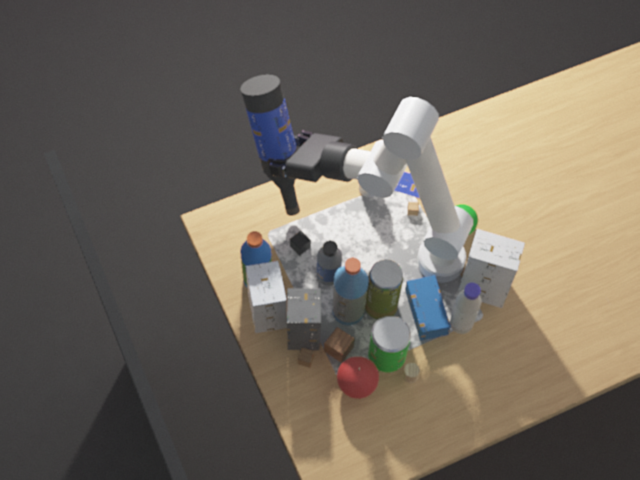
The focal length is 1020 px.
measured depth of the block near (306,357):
1.96 meters
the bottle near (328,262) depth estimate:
1.99 meters
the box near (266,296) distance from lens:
1.91 meters
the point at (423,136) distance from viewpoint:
1.73 meters
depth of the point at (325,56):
3.14 meters
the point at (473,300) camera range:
1.91 meters
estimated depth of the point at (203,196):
2.88 meters
